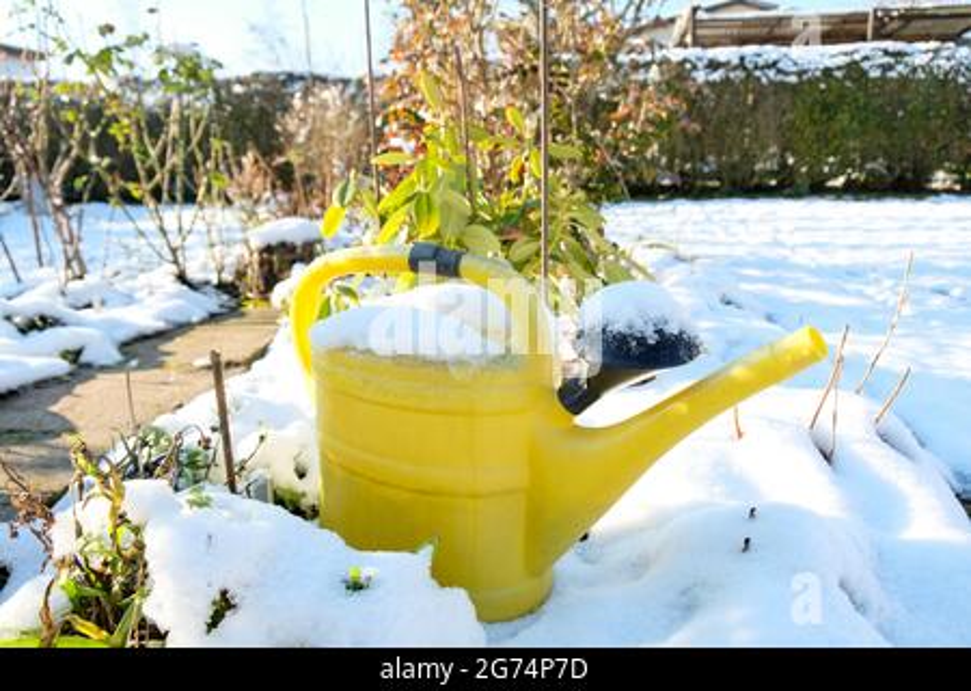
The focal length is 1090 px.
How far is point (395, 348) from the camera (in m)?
1.065
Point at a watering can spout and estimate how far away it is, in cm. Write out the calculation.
Location: (646, 439)
Edges: (536, 510), (816, 331)
Apparent size = sqrt((816 - 536)^2 + (510 - 331)^2) = 332 px
Physical size: about 33.2 cm
Distance from the camera = focal length * physical size / apparent size = 1090 * 33.2 / 332 = 109.0 cm
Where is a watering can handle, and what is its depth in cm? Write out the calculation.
Location: (419, 266)
Edges: (298, 283), (536, 294)
Apparent size = sqrt((536 - 298)^2 + (294 - 283)^2) = 238 px
Physical size: about 25.1 cm
Distance from the camera = focal length * physical size / apparent size = 1090 * 25.1 / 238 = 115.0 cm
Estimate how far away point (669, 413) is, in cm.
107.9
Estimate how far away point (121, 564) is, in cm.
103.5
